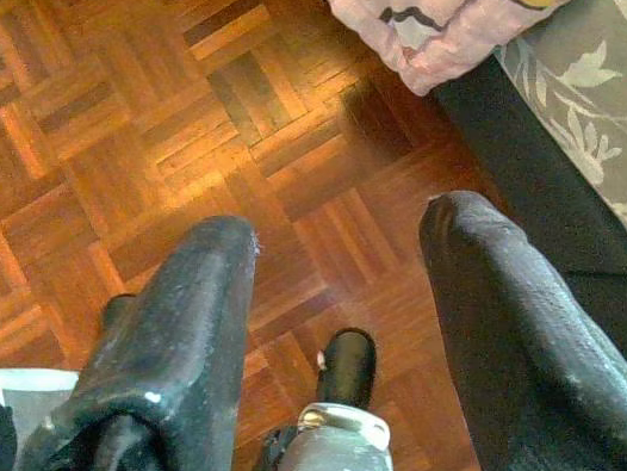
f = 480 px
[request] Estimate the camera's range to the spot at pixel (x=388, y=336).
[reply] 0.671 m.
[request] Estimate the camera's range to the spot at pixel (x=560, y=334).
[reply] 0.057 m.
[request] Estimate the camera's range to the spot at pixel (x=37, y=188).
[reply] 0.744 m.
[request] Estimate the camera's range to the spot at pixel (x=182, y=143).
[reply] 0.727 m.
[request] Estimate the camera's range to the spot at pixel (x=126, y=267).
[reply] 0.718 m.
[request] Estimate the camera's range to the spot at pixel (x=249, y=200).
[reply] 0.709 m.
